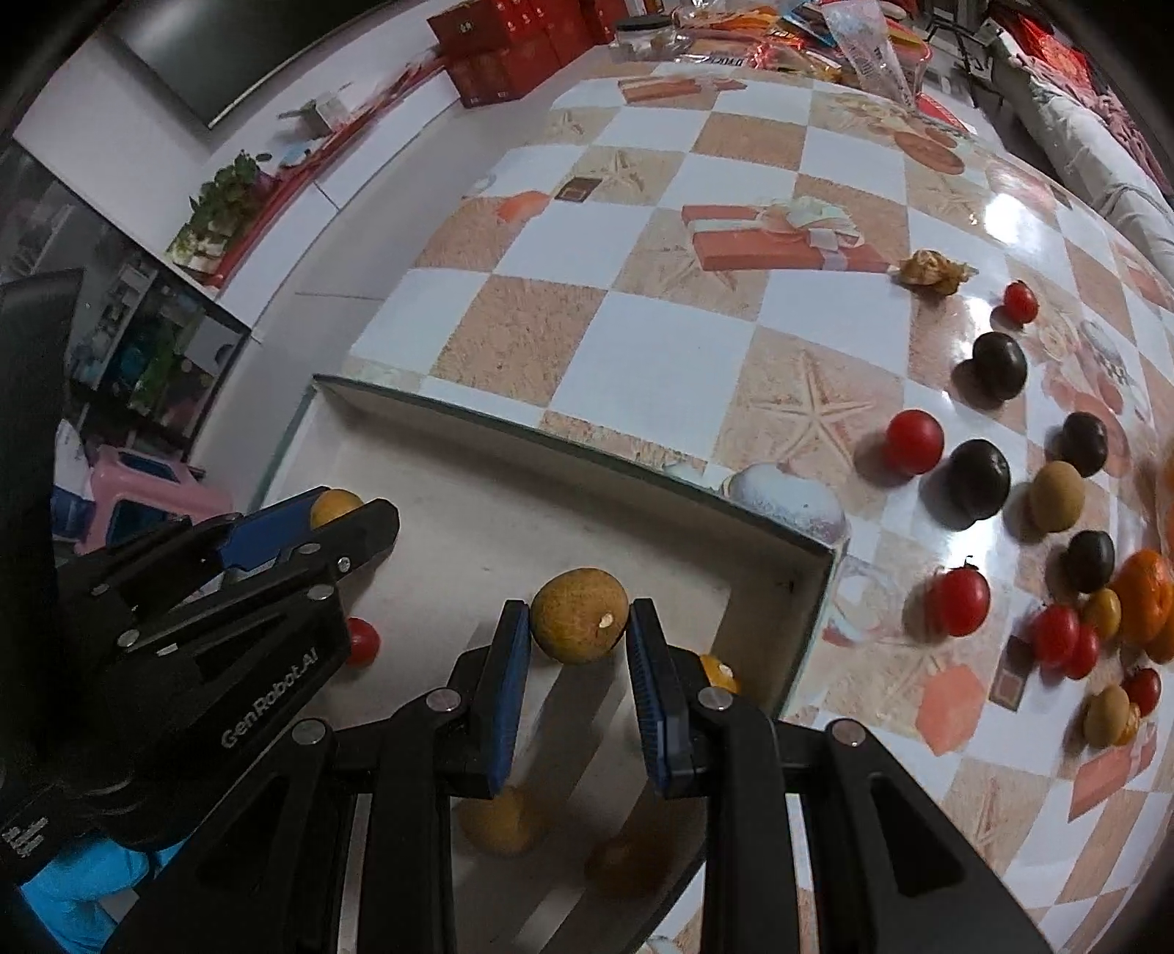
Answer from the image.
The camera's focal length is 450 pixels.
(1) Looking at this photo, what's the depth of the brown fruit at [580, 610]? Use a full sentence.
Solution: The brown fruit at [580, 610] is at a depth of 107 millimetres.
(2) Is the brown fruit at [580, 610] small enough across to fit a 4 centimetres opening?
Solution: Yes
